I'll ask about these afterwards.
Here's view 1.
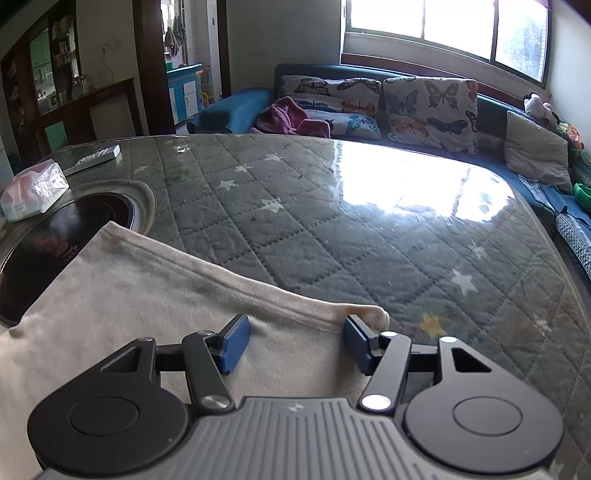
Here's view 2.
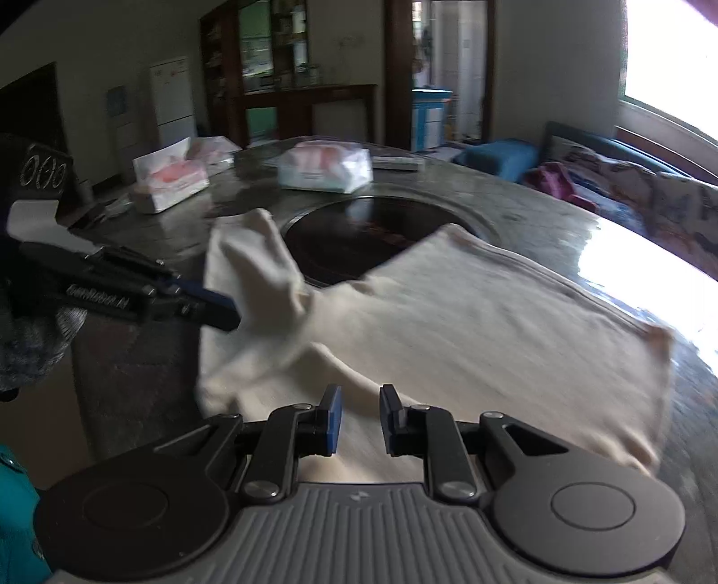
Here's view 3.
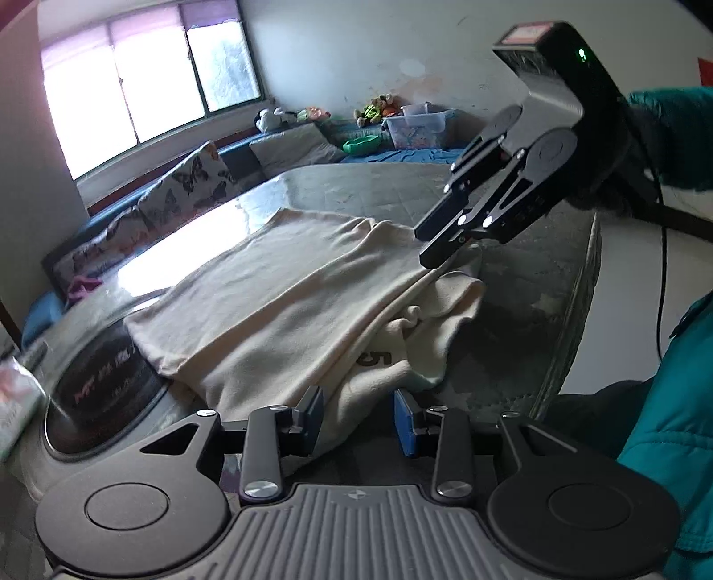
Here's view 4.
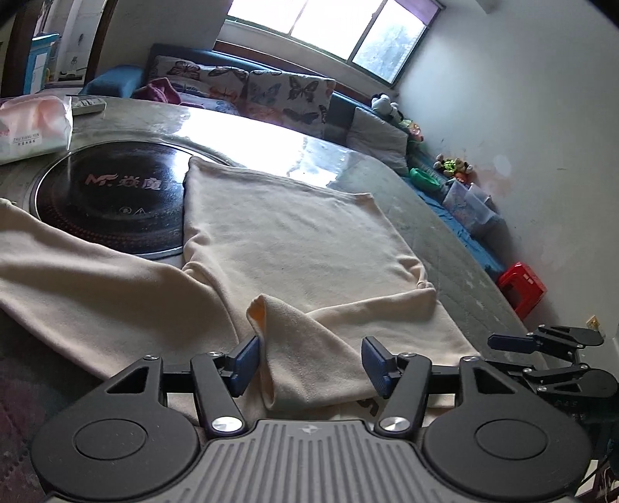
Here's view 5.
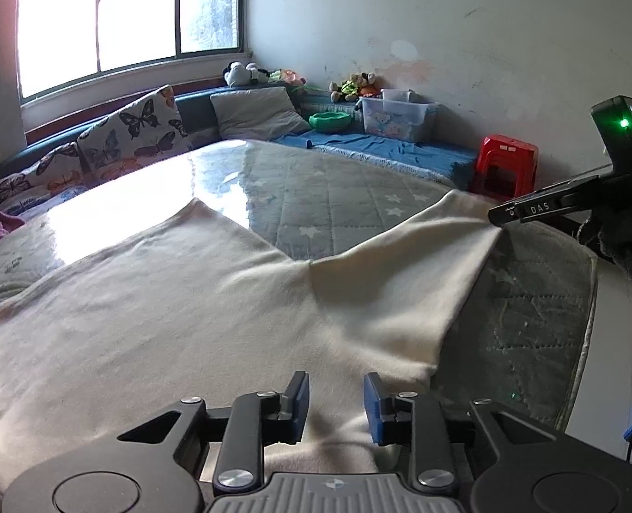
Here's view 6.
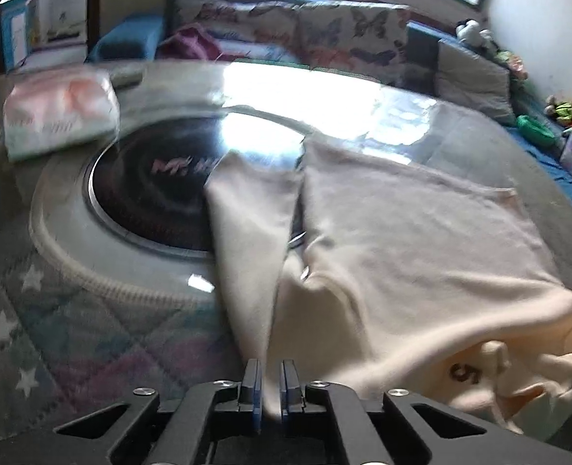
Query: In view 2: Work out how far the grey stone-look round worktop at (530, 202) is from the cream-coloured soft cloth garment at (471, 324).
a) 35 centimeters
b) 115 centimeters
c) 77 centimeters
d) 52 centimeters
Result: a)
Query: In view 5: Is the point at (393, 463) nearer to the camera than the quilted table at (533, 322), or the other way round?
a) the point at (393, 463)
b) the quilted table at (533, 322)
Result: a)
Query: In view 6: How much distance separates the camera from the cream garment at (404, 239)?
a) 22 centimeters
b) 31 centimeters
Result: b)
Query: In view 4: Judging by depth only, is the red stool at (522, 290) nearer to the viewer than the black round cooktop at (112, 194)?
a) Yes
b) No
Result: b)
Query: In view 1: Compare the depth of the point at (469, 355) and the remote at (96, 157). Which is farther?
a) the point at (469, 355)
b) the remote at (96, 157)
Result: b)
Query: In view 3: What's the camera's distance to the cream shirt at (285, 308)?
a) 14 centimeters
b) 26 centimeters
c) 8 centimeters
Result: b)
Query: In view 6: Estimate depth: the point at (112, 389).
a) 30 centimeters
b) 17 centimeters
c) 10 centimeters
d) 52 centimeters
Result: b)
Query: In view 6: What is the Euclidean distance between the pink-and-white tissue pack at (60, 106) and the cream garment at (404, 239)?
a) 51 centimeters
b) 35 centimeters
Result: b)
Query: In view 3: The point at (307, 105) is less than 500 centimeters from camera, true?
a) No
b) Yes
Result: b)
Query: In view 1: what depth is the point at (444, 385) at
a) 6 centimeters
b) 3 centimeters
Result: a)
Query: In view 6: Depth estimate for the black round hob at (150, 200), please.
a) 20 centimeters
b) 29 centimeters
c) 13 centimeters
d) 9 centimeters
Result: b)
